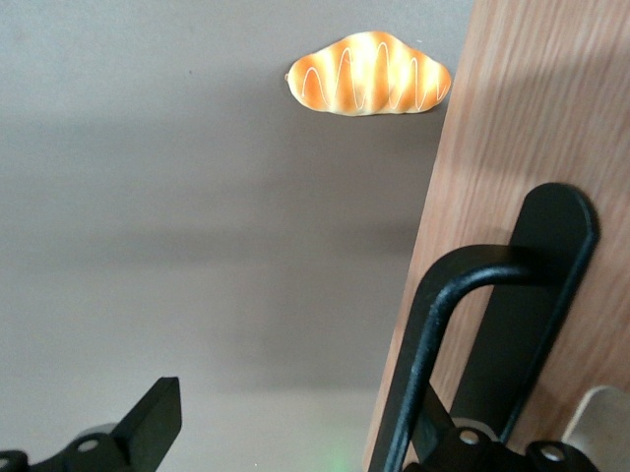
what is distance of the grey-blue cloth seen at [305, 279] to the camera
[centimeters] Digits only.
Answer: can't see any grey-blue cloth
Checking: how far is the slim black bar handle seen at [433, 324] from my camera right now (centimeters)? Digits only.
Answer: 11.1
